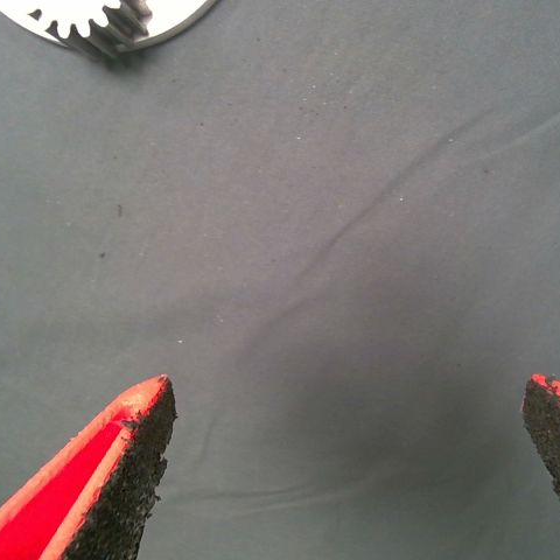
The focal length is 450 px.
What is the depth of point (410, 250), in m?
0.208
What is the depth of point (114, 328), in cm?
21.7
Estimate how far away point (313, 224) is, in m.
0.208
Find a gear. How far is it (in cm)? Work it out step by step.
Position in the image: (100, 28)
Opposite edges: (43, 29), (146, 29)
Size in the image = 146 - 43 = 103 px
Real size ≈ 3.9 cm
Distance = focal length * real size / size in the image = 450 * 3.9 / 103 = 17.0 cm
